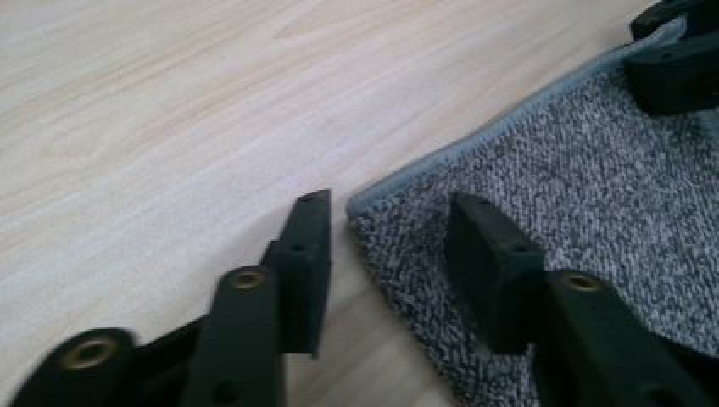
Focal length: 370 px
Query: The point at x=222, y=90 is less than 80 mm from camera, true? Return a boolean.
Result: false
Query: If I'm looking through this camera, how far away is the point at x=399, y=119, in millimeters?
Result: 132 mm
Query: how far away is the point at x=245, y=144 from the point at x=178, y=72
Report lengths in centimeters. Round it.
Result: 4 cm
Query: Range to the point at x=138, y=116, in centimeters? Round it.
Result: 12 cm
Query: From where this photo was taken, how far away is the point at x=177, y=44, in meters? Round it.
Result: 0.13 m
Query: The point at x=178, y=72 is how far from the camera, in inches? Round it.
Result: 5 in
